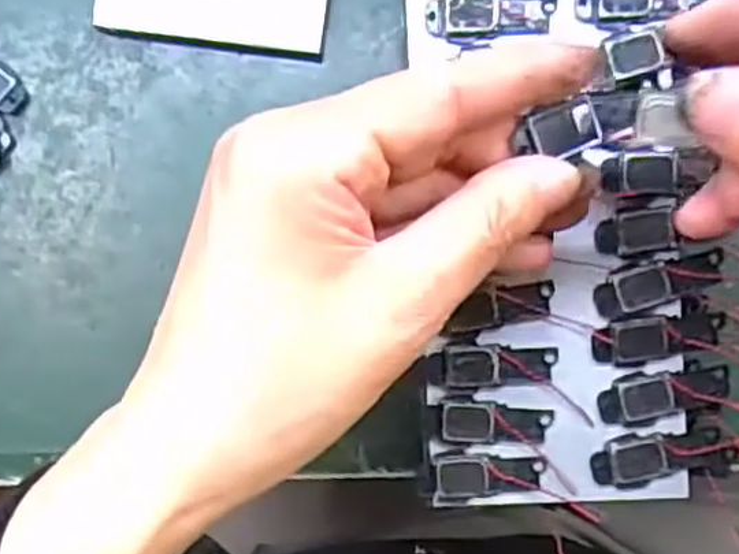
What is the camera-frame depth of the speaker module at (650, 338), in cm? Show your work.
Opposite edges: (591, 351), (723, 324)
Real span across the view ≈ 4.2 cm
Span in the image = √((723 − 591)² + (351 − 324)²) = 135 px
Focal length ≈ 870 px
Distance from the camera = focal length × real span / span in the image = 870 × 4.2 / 135 = 27.1 cm
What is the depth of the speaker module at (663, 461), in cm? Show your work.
Opposite edges: (589, 468), (736, 446)
Real span across the view ≈ 4.7 cm
Span in the image = √((736 − 589)² + (468 − 446)²) = 149 px
Distance from the camera = focal length × real span / span in the image = 870 × 4.7 / 149 = 27.4 cm
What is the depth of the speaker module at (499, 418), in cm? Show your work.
Opposite edges: (431, 419), (553, 419)
Real span across the view ≈ 3.9 cm
Span in the image = 553 − 431 = 122 px
Distance from the camera = focal length × real span / span in the image = 870 × 3.9 / 122 = 27.8 cm
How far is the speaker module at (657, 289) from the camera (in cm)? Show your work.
Opposite edges: (593, 300), (720, 269)
Real span across the view ≈ 4.1 cm
Span in the image = √((720 − 593)² + (300 − 269)²) = 131 px
Distance from the camera = focal length × real span / span in the image = 870 × 4.1 / 131 = 27.2 cm
